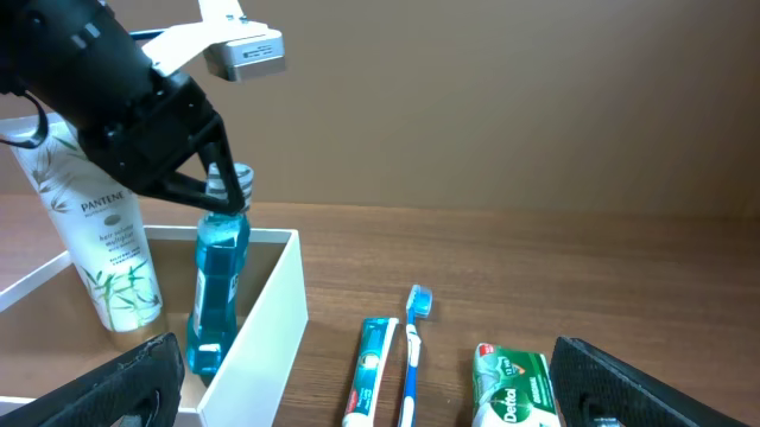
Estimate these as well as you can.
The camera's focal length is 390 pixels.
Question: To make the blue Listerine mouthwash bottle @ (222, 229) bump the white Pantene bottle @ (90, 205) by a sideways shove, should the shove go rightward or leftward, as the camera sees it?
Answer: leftward

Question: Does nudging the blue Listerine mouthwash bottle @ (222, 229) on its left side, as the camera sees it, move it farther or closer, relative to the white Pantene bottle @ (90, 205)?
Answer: farther

